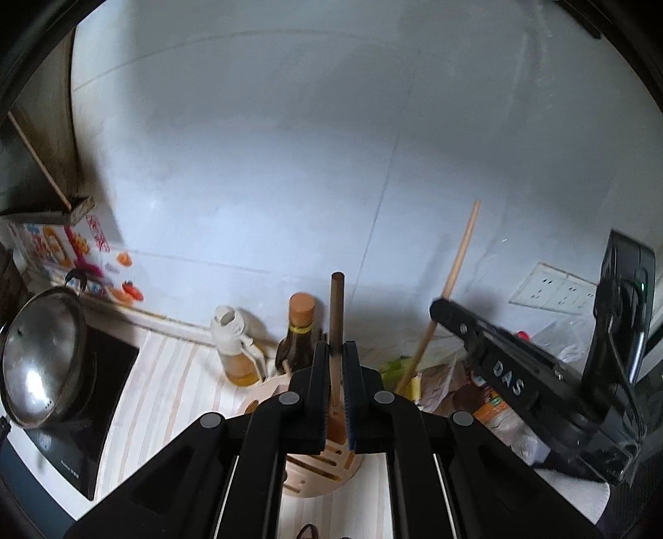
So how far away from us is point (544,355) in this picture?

About 13.0 cm from the camera.

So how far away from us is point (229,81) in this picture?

About 16.4 cm from the camera.

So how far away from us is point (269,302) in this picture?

About 37.7 cm from the camera.

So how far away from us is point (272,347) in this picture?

About 45.6 cm from the camera.

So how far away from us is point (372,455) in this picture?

About 36.9 cm from the camera.

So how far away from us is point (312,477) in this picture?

About 19.1 cm from the camera.

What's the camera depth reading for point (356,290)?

Roughly 34.4 cm.

